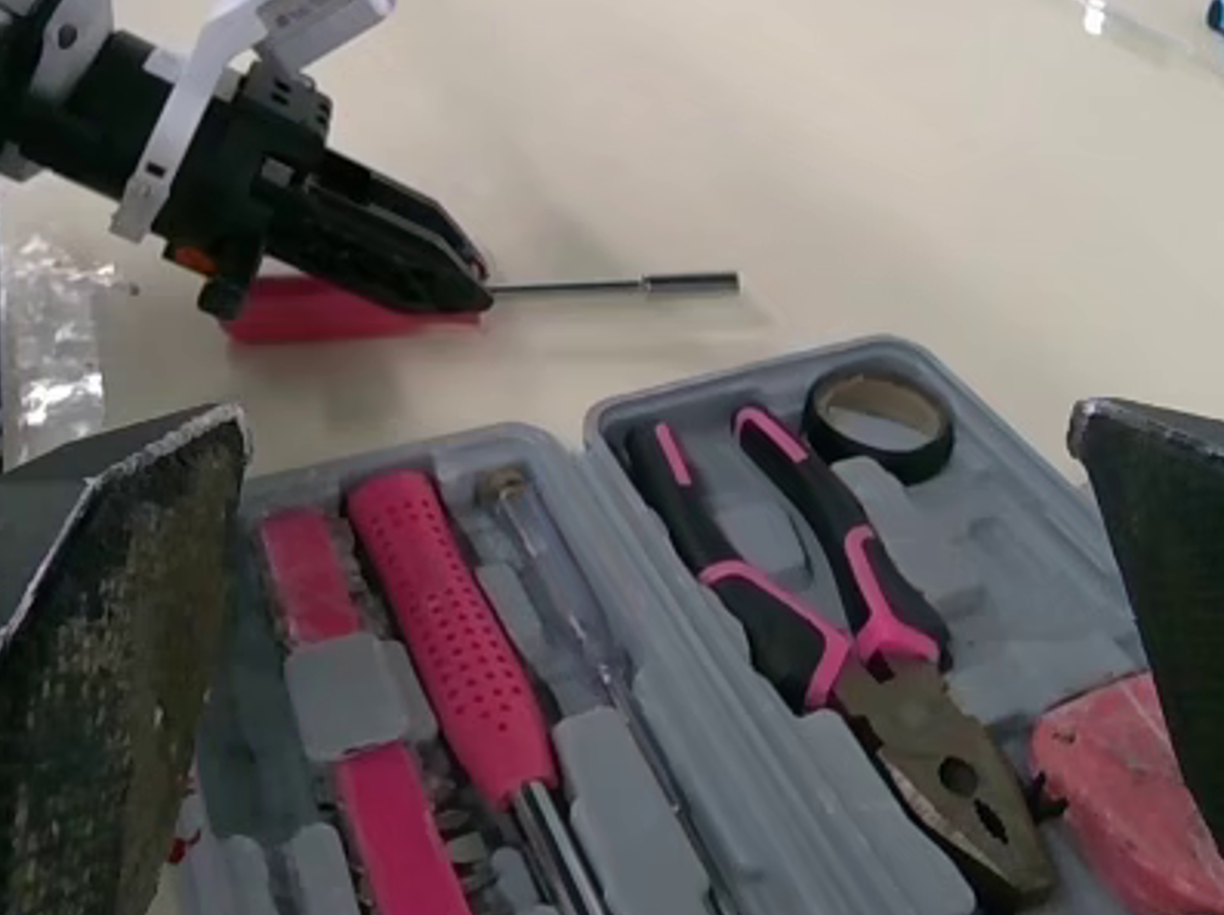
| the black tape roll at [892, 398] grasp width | 43mm. |
